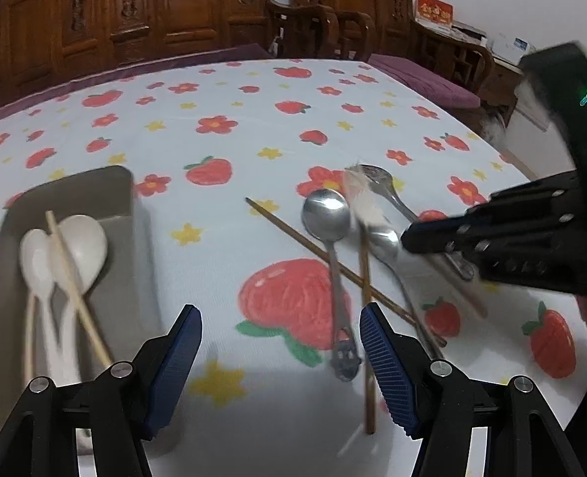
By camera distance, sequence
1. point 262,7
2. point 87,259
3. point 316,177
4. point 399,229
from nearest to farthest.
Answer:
point 87,259
point 399,229
point 316,177
point 262,7

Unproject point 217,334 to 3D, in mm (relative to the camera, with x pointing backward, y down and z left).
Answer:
(-188, 63, 49)

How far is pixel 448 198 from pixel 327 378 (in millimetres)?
252

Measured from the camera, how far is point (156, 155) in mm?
317

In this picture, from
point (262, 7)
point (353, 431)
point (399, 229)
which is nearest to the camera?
point (353, 431)

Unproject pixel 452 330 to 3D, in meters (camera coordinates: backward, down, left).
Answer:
(-0.205, 0.071, -0.124)

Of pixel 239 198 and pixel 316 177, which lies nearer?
pixel 239 198

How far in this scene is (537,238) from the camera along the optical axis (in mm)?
106

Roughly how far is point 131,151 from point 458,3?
2.02 metres

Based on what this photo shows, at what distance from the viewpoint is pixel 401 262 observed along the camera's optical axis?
24.5 cm

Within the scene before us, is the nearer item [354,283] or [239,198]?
[354,283]

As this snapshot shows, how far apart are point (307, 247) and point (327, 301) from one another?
51 millimetres

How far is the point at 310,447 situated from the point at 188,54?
1.31 meters

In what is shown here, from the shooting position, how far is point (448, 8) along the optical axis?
1.22 m

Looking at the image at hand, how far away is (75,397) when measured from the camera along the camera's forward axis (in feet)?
0.20

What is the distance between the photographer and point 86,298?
186 millimetres

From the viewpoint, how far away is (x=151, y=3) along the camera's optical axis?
839 mm

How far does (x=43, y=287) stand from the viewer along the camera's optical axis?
0.574ft

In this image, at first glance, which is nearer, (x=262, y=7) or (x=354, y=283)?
(x=354, y=283)

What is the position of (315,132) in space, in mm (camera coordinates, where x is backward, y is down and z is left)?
(-383, -139, -30)

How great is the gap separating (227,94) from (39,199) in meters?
0.35

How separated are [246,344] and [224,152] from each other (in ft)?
0.74

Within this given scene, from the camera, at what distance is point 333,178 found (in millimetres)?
316
